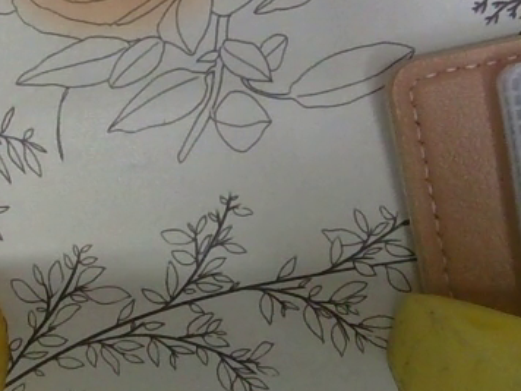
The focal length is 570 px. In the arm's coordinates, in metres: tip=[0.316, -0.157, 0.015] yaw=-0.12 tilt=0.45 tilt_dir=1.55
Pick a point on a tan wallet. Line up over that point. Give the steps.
Tan wallet: at (442, 94)
Where the gripper would land: (203, 323)
Offset right in the picture ≈ 0.038 m
Offset up in the picture ≈ 0.037 m
Picture right, in the arm's axes = (cos(yaw), sin(yaw)) = (cos(-0.12), sin(-0.12)) = (0.993, -0.120)
Picture up, in the arm's axes = (-sin(yaw), cos(yaw)) = (0.120, 0.993)
Move = offset right × picture right + offset up × picture up = 0.038 × (0.993, -0.120) + 0.037 × (0.120, 0.993) = (0.042, 0.032) m
Goal = tip + move = (0.316, -0.157) + (0.042, 0.032) = (0.358, -0.125) m
Distance to move = √(0.042² + 0.032²) = 0.053 m
Lined up already (within 0.02 m)? 0.053 ≥ 0.02, so no
